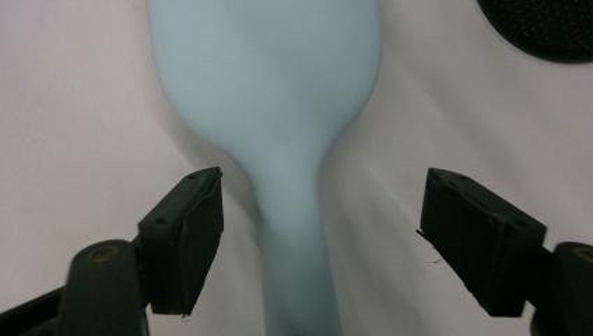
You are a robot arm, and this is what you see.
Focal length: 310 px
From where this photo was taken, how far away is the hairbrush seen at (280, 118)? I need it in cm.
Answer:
Close to 9.0 centimeters.
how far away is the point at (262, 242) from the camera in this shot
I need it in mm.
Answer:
96 millimeters.
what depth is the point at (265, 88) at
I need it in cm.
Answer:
The camera is 8.8 centimeters from the point at (265, 88).
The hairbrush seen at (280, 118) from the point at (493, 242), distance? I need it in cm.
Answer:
Estimated: 6.2 centimeters.
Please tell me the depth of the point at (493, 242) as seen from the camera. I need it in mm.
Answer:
It's about 66 millimeters away.
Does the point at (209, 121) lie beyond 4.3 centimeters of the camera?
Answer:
Yes
